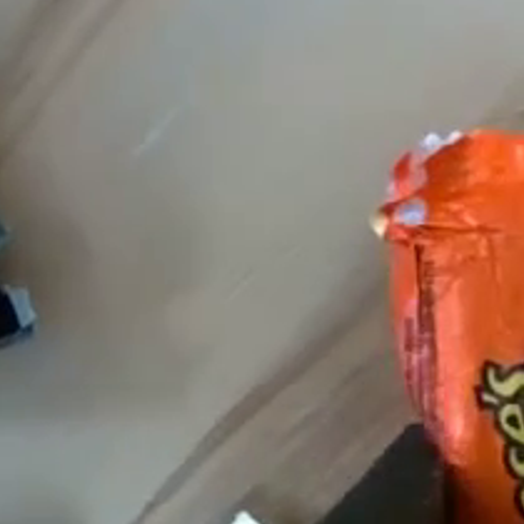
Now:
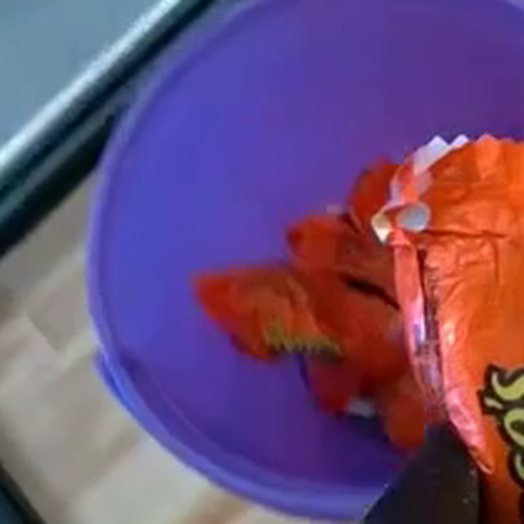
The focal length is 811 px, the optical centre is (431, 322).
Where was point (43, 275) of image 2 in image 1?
out of view
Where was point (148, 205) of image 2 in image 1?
out of view
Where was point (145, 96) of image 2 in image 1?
out of view
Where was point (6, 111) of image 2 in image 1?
out of view
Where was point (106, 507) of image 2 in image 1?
out of view
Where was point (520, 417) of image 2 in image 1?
moved
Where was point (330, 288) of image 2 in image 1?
out of view
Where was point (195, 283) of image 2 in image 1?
out of view
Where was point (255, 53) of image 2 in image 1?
out of view
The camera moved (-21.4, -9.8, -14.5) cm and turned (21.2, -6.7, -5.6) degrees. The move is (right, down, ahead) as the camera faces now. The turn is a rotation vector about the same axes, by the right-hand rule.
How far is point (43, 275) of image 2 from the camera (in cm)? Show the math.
In image 1: out of view, so can't triangulate
Depth ≈ 34.6 cm
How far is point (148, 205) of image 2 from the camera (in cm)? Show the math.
In image 1: out of view, so can't triangulate
Depth ≈ 23.3 cm
